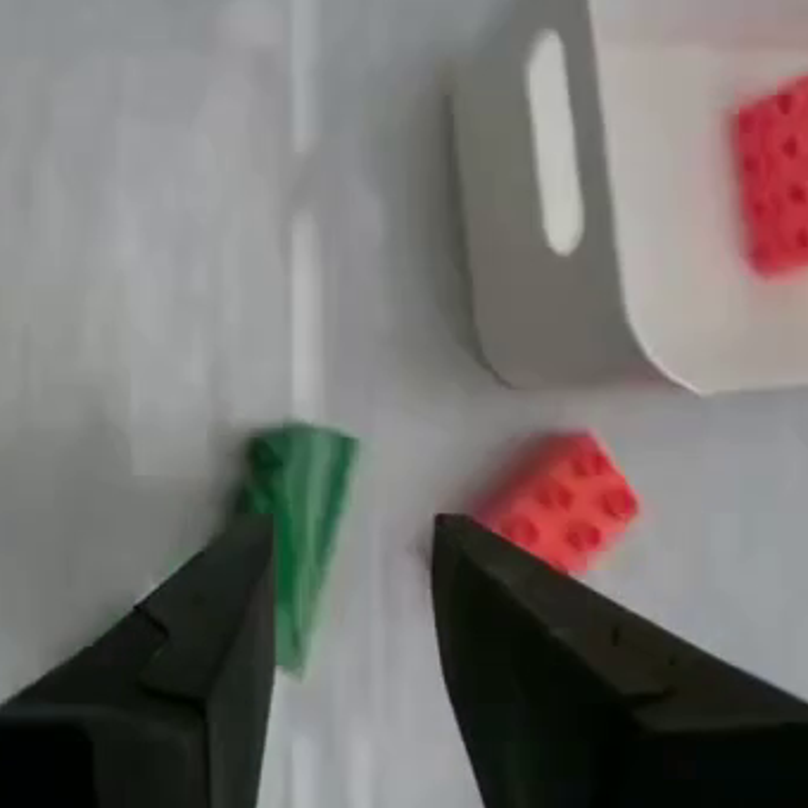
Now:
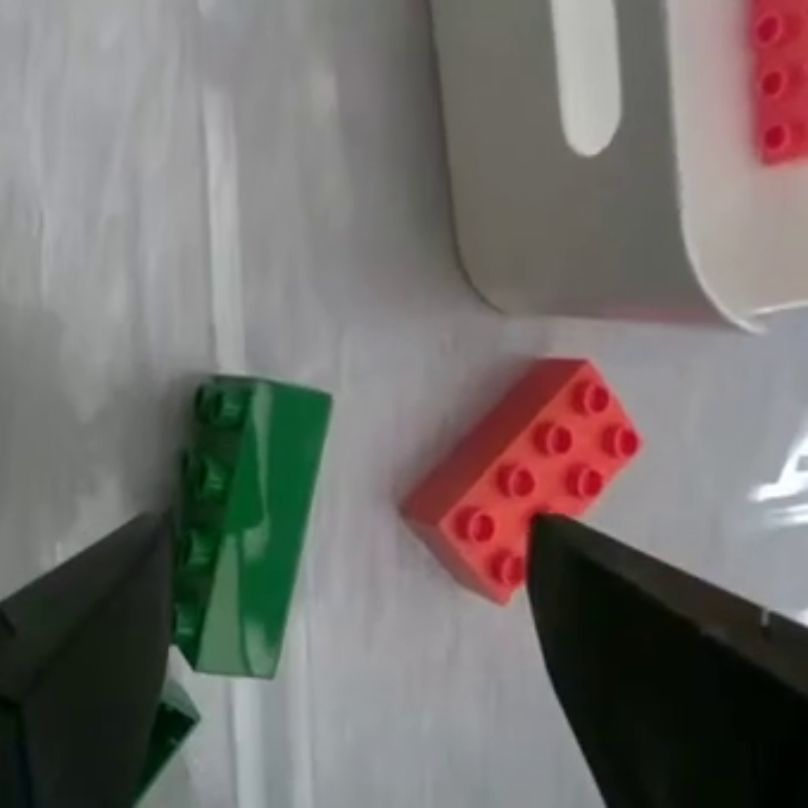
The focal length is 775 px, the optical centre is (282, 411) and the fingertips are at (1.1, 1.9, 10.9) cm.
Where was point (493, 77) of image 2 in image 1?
[496, 199]
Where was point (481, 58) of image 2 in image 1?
[488, 185]
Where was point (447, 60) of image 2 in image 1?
[467, 189]
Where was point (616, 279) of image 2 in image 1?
[586, 349]
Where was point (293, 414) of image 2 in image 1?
[327, 456]
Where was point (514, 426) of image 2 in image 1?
[524, 486]
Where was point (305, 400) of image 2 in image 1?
[336, 443]
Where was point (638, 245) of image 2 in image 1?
[597, 321]
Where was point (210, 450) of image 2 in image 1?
[257, 481]
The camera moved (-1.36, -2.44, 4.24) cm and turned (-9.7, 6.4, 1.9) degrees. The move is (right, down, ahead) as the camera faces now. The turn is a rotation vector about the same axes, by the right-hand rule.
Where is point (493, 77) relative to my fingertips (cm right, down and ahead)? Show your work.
In image 1: (496, 199)
Lens distortion: small
With the camera's turn undone = (496, 199) rotated by (9.7, -6.4, -1.9) degrees = (406, 51)
Parallax in x = 406 - 493 = -87 px
Pixels from centre = 406 - 282 = 124 px
Depth = (focal length * move right - pixels from centre * move ahead) / parallax = (775 * (-1.36) - 124 * 4.24) / (-87) = (-1054 - 525.76) / (-87) = -1579.76 / (-87) = 18.2 cm
Right of the camera = (x - centre x) * depth / focal length = (493 - 282) * 18.2 / 775 = 5.0 cm
Down from the camera = (y - centre y) * depth / focal length = (77 - 411) * 18.2 / 775 = -7.8 cm
From the fingertips = (right, down, depth) - fingertips = (5.0, -7.8, 18.2) - (1.1, 1.9, 10.9) = (3.9, -9.7, 7.3) cm
Would the fingertips close on that exact spot? no
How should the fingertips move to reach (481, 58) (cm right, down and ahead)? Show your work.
In image 1: (488, 185)
Lens distortion: small
With the camera's turn undone = (488, 185) rotated by (9.7, -6.4, -1.9) degrees = (398, 35)
Parallax in x = 398 - 481 = -83 px
Pixels from centre = 398 - 282 = 116 px
Depth = (focal length * move right - pixels from centre * move ahead) / parallax = (775 * (-1.36) - 116 * 4.24) / (-83) = (-1054 - 491.84) / (-83) = -1545.84 / (-83) = 18.6 cm
Right of the camera = (x - centre x) * depth / focal length = (481 - 282) * 18.6 / 775 = 4.8 cm
Down from the camera = (y - centre y) * depth / focal length = (58 - 411) * 18.6 / 775 = -8.5 cm
From the fingertips = (right, down, depth) - fingertips = (4.8, -8.5, 18.6) - (1.1, 1.9, 10.9) = (3.7, -10.4, 7.7) cm
Would the fingertips close on that exact spot? no
